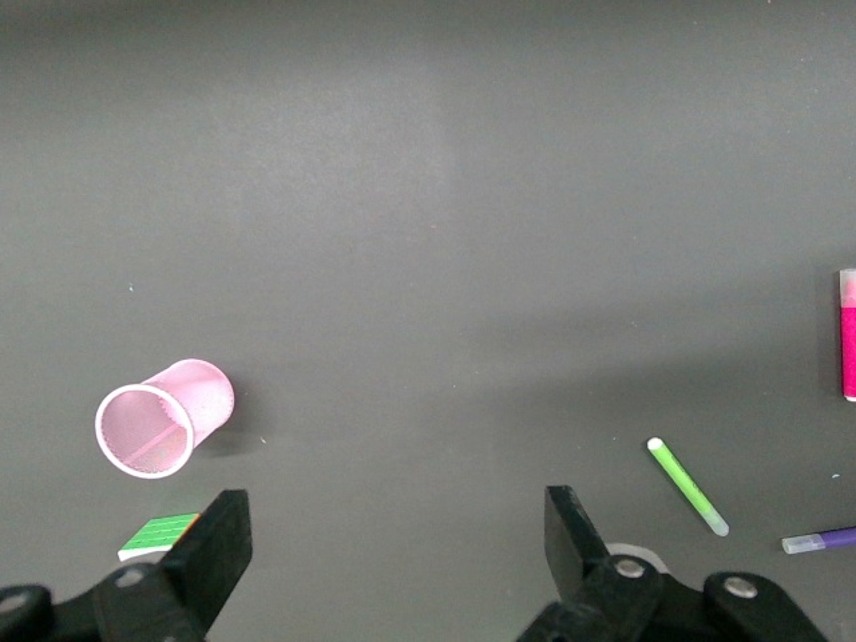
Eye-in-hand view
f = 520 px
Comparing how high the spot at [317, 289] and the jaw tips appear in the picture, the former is higher.
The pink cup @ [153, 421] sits 45 cm from the gripper's fingertips.
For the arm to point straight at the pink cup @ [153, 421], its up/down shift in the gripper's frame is 6 cm down.
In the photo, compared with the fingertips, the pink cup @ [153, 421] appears higher.
